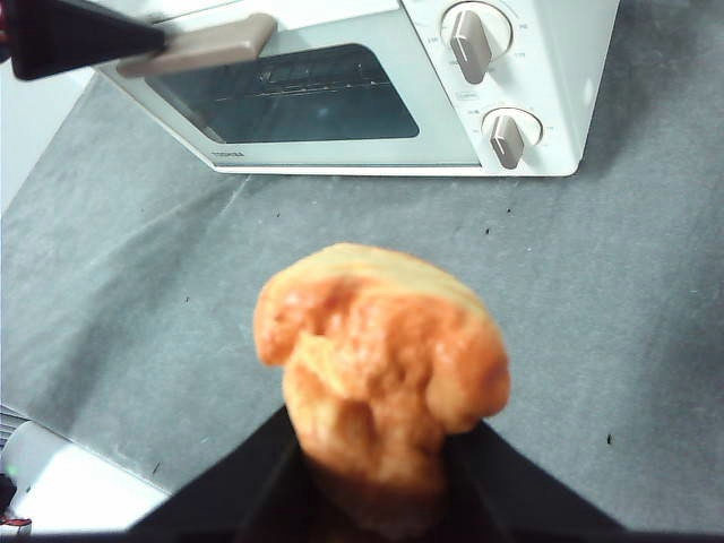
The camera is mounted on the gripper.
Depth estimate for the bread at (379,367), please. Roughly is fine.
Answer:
0.08 m.
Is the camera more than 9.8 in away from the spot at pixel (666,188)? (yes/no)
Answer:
Yes.
